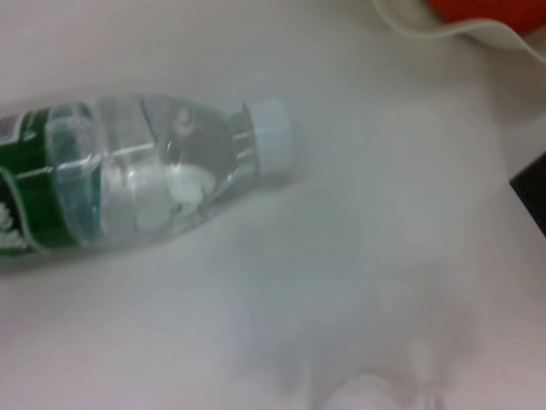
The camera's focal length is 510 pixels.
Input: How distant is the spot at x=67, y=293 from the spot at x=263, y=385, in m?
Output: About 0.100 meters.
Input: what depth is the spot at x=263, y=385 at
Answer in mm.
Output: Close to 231 millimeters.
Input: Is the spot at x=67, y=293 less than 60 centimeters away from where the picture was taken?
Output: Yes
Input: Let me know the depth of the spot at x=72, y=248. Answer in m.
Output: Its depth is about 0.223 meters.
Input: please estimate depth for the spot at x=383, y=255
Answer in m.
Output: Close to 0.248 meters.
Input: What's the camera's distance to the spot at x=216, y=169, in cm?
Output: It's roughly 23.0 centimeters from the lens.
